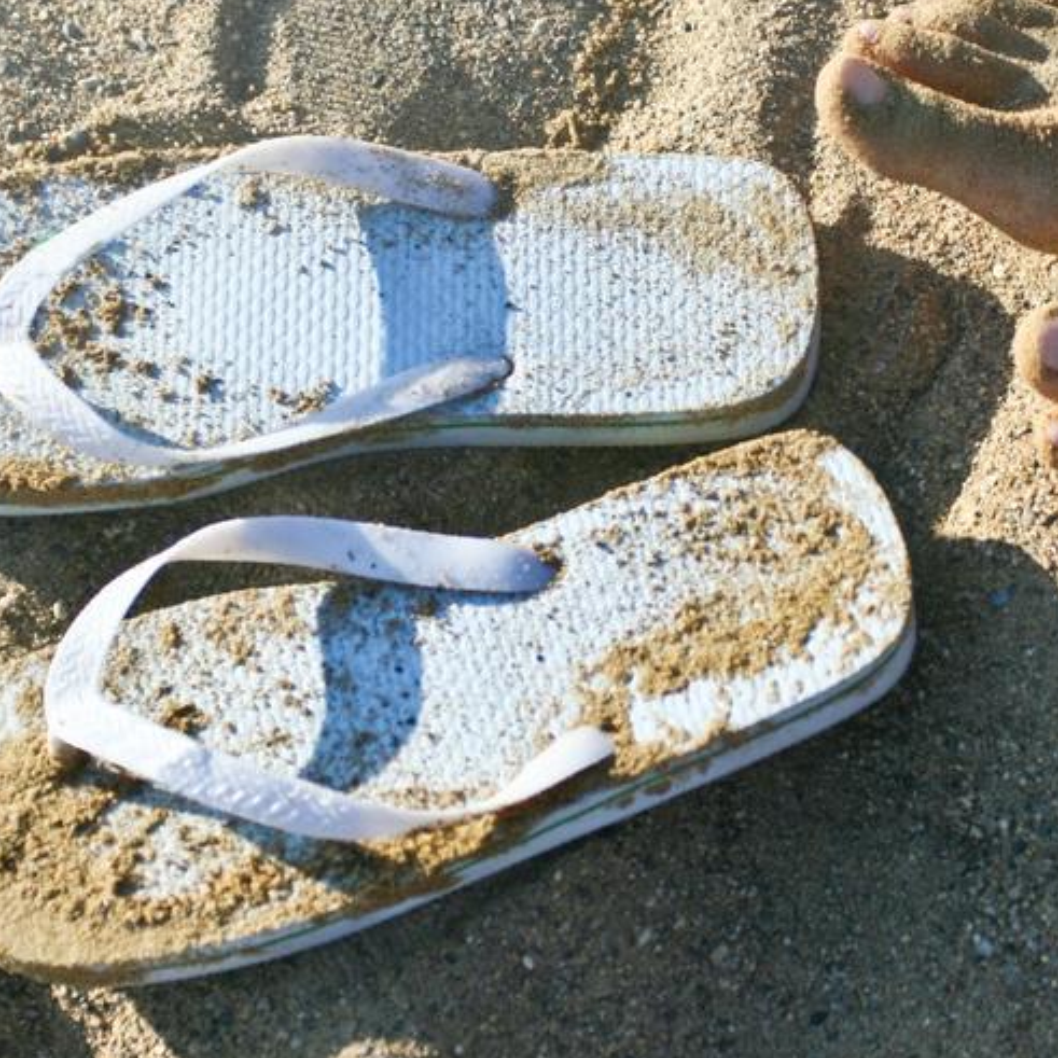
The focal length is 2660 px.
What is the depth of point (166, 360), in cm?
70.0
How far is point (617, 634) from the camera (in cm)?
65.8
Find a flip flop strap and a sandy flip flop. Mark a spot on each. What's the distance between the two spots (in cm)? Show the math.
Flip flop strap: pixel (248, 776), depth ≈ 62.8 cm
Sandy flip flop: pixel (391, 712), depth ≈ 65.3 cm
Difference across the image ≈ 3.2 cm
Depth difference = 65.3 - 62.8 = 2.5 cm
Total distance = sqrt(difference across the image^2 + depth difference^2) = sqrt(3.2^2 + 2.5^2) = 4.1 cm
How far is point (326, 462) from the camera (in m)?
0.706
